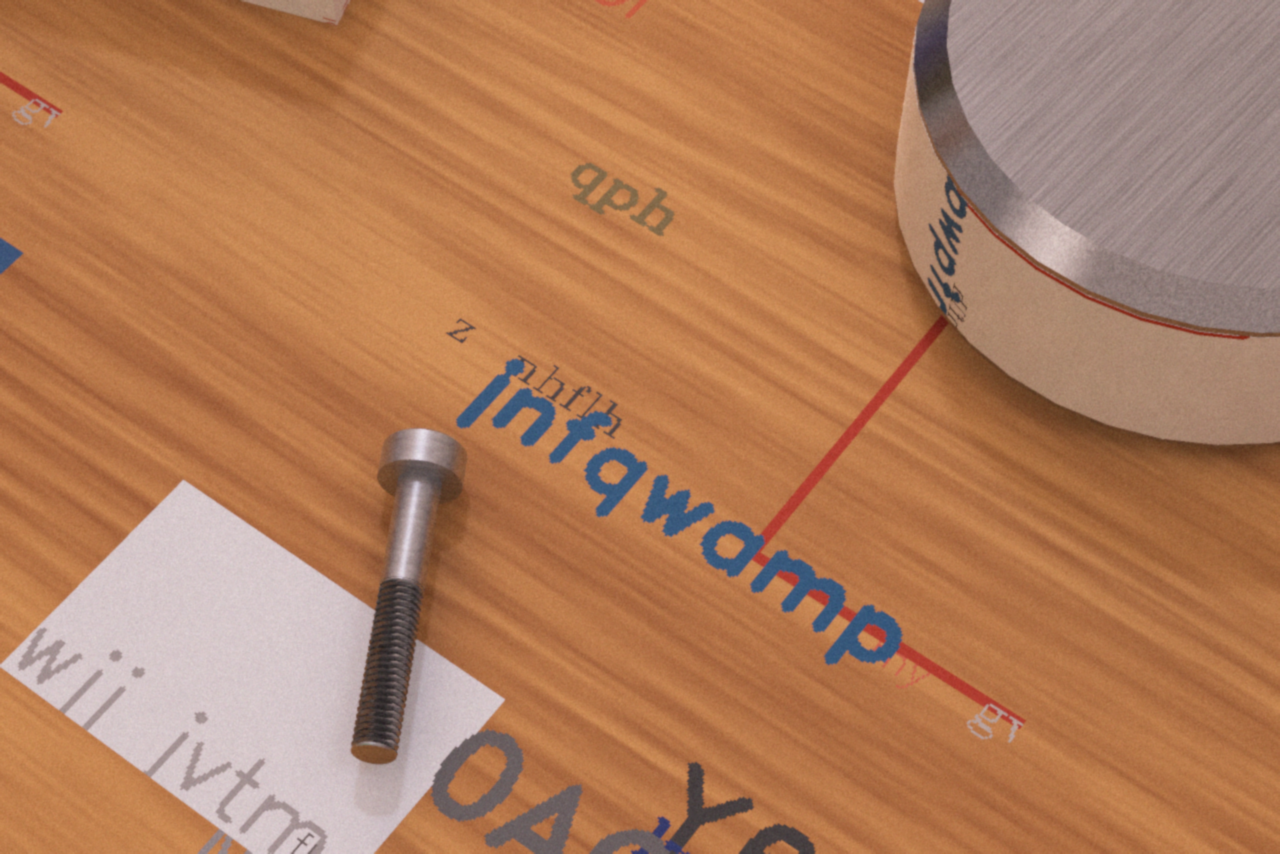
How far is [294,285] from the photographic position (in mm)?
349

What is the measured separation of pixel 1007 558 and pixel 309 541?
9.3cm

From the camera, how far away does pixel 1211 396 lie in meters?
0.321

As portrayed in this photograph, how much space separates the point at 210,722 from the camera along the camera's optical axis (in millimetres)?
312

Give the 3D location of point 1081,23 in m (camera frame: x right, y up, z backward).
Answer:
(0.059, 0.054, -0.331)

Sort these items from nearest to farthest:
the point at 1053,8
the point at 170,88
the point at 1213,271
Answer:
1. the point at 1213,271
2. the point at 1053,8
3. the point at 170,88

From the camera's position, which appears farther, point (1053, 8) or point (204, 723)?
point (1053, 8)

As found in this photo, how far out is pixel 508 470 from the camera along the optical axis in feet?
1.092

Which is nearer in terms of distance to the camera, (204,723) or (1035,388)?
(204,723)

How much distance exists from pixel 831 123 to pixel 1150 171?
63 millimetres

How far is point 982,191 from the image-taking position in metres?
0.319

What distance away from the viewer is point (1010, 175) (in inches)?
12.47

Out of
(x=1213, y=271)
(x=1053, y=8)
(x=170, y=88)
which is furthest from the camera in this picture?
(x=170, y=88)

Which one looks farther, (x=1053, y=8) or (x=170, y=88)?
(x=170, y=88)

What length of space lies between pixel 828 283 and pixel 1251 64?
0.065 m

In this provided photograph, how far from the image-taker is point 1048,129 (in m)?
0.321

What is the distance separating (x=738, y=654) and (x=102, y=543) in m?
0.085

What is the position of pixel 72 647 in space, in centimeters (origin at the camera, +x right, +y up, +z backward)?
(-7.3, -2.8, -31.8)

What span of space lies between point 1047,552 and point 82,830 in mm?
129

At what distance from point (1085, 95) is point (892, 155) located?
0.045 metres

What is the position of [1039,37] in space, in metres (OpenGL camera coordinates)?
(0.054, 0.052, -0.330)

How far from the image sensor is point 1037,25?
33.1 cm

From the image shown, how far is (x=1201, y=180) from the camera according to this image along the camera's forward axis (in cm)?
31.7
